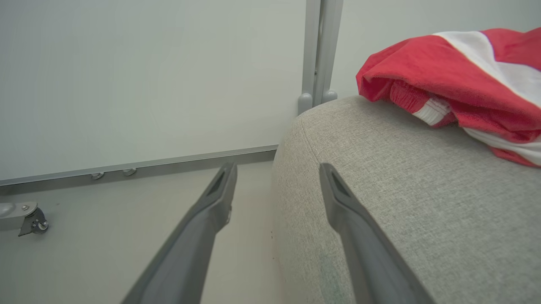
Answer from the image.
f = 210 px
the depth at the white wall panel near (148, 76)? 447 mm
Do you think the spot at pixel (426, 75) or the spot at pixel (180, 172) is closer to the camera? the spot at pixel (426, 75)
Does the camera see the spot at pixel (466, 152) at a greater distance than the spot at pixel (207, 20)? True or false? false
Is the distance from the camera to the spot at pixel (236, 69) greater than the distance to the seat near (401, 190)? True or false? true
